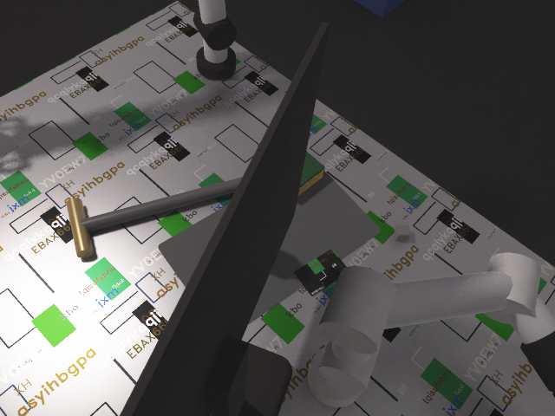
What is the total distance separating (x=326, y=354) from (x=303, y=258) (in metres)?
0.255

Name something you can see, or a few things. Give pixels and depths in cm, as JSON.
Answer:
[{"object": "cube", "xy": [401, 232], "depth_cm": 93.1}, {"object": "card", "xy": [320, 272], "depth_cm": 89.8}, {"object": "hammer", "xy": [136, 211], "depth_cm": 91.2}]

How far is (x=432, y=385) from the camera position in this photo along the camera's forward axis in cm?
80.9

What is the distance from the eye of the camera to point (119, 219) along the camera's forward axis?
90.5 centimetres

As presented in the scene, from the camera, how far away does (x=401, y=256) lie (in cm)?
93.0

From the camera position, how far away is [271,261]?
0.731 m

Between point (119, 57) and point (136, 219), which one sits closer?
point (136, 219)

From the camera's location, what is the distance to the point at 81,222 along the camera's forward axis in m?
0.891

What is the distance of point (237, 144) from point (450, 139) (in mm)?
1352

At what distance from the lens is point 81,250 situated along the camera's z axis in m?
0.861

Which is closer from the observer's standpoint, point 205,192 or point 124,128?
point 205,192

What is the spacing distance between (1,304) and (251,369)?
16.50 inches

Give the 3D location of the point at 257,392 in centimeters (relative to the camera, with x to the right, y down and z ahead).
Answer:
(-3.1, 27.9, 77.5)

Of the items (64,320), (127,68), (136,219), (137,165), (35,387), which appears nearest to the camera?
(35,387)

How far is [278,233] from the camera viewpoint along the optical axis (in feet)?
2.287

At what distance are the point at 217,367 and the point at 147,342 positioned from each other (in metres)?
0.326

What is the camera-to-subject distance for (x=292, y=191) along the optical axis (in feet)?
2.256

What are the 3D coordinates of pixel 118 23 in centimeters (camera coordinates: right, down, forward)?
(-73.3, -84.9, 235.9)
